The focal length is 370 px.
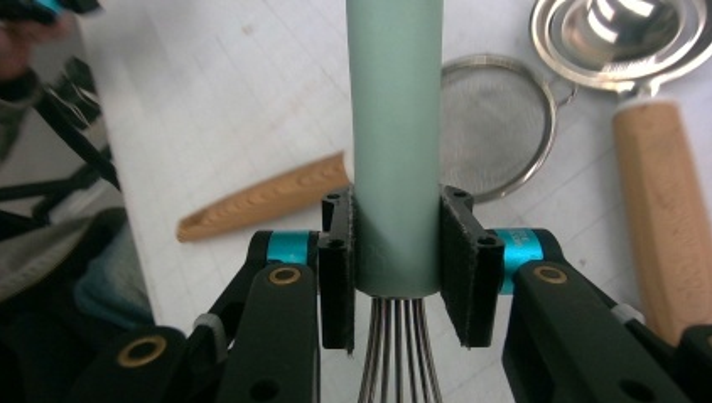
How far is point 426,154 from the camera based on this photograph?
94 millimetres

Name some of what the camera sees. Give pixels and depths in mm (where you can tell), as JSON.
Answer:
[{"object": "small mesh strainer", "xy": [495, 127]}, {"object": "whisk handle", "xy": [395, 127], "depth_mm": 91}]

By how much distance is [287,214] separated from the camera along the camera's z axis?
0.20 m

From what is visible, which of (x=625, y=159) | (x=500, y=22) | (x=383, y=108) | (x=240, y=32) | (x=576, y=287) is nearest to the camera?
(x=576, y=287)

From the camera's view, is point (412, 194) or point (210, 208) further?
point (210, 208)

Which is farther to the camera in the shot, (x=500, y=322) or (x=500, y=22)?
(x=500, y=22)

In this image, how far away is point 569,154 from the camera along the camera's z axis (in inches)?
6.16

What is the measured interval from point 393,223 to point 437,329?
8.0 centimetres

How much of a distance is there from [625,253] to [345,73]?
0.17 metres

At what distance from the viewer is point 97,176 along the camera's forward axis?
1.44 metres

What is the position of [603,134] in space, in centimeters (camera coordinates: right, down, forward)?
(10.5, -2.9, 15.4)

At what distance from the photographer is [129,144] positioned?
28.9cm

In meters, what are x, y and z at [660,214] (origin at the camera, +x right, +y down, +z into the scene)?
(0.102, 0.005, 0.121)

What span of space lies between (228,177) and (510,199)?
16.5cm

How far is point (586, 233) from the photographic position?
144mm

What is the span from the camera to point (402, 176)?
93 millimetres

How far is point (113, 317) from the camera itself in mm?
340

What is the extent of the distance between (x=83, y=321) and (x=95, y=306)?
0.055 ft
